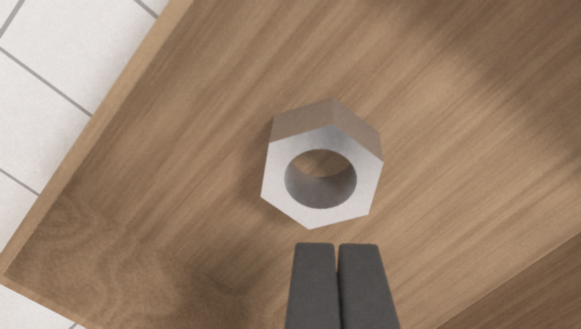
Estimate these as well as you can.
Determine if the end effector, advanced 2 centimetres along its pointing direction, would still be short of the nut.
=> Yes
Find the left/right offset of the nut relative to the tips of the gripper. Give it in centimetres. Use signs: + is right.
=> -0.2
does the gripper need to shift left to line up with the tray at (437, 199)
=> No
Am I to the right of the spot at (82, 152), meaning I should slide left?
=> Yes
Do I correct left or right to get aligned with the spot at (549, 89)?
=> right
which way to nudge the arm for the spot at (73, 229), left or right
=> left
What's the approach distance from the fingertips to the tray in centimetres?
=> 4.4
